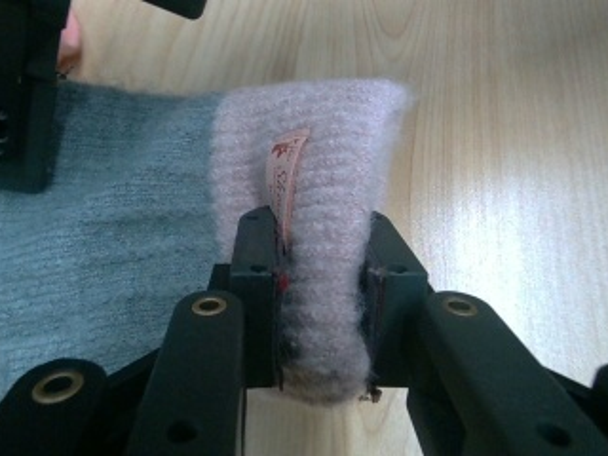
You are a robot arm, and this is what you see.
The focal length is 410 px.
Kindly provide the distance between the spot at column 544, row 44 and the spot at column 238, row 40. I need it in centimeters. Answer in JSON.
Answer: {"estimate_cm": 14.4}
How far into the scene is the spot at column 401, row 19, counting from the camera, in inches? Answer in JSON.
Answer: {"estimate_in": 8.2}
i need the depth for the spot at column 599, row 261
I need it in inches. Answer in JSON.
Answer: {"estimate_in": 6.1}
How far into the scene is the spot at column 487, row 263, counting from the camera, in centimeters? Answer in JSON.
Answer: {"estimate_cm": 15.8}
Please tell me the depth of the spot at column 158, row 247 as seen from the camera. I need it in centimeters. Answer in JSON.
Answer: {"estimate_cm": 13.8}
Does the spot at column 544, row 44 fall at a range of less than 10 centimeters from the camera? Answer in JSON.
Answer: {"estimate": false}
